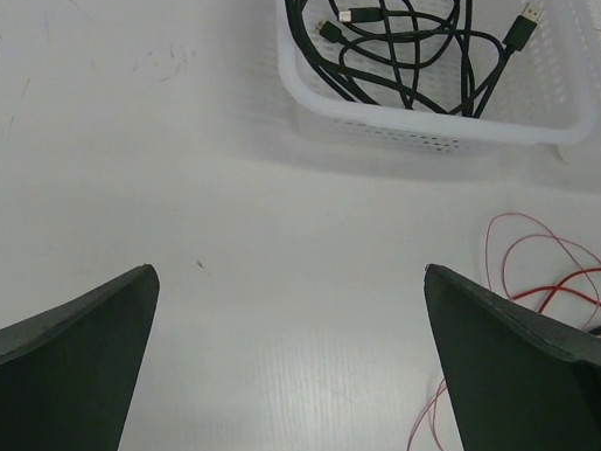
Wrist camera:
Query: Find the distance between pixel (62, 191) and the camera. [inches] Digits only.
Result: 14.2
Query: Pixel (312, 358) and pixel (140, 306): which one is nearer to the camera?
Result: pixel (140, 306)
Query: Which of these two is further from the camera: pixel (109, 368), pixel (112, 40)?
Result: pixel (112, 40)
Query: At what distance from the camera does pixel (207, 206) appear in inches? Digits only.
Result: 15.1
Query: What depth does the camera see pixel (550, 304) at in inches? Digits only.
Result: 16.7
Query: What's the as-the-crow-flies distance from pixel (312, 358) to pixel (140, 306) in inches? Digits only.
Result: 9.7
